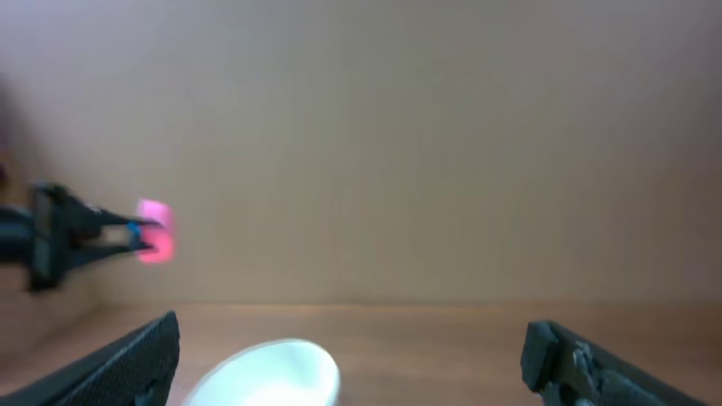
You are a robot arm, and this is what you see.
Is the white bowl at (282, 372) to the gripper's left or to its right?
Left.
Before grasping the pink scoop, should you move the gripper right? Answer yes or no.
No.
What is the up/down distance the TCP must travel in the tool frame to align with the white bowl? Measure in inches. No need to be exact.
Down by 13in.
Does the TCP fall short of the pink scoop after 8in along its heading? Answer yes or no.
Yes.
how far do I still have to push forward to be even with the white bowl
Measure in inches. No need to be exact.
10in.
